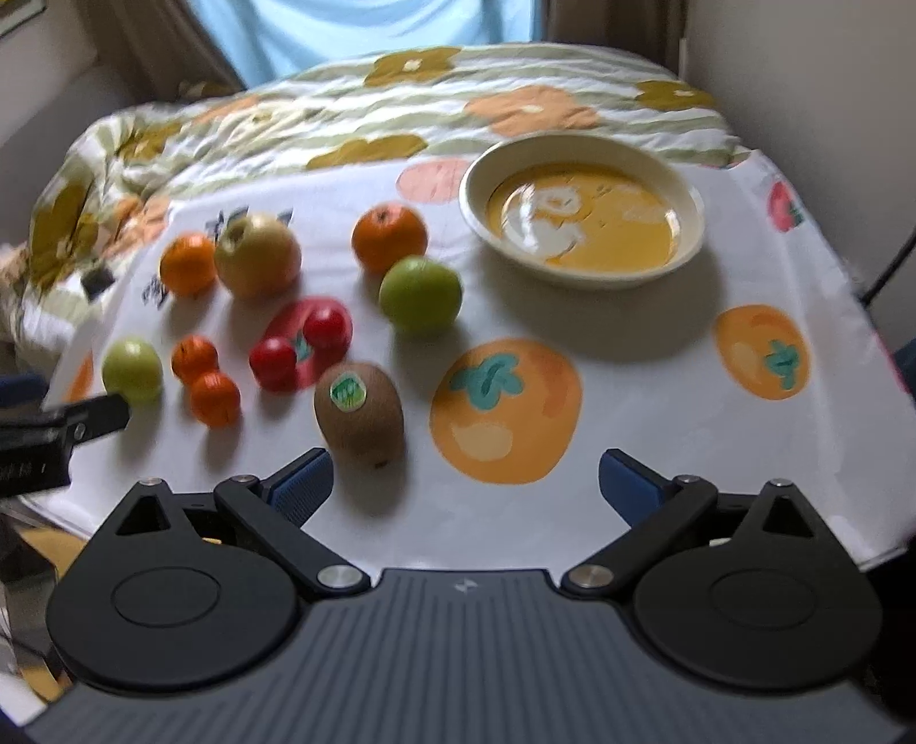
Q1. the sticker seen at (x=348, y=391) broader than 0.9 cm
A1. yes

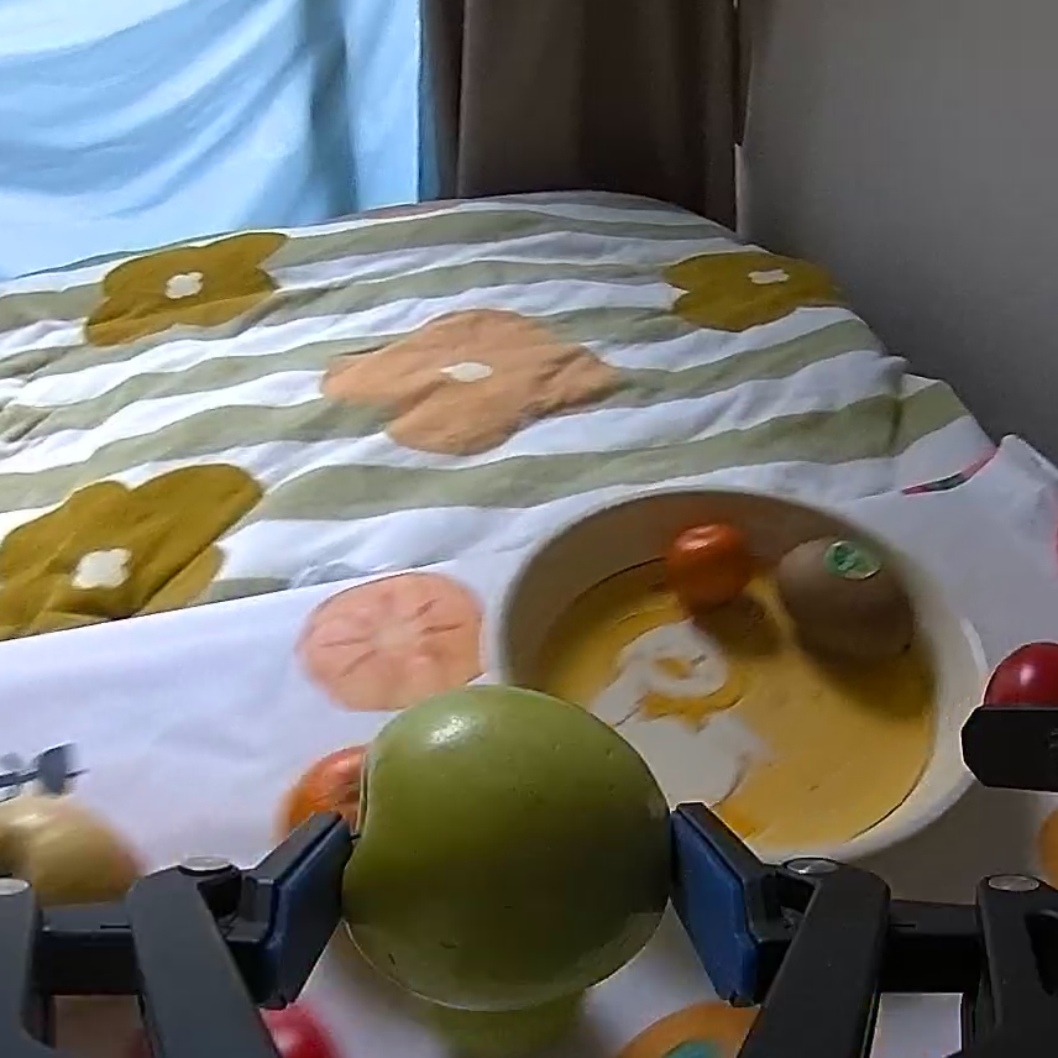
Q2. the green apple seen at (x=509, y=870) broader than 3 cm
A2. yes

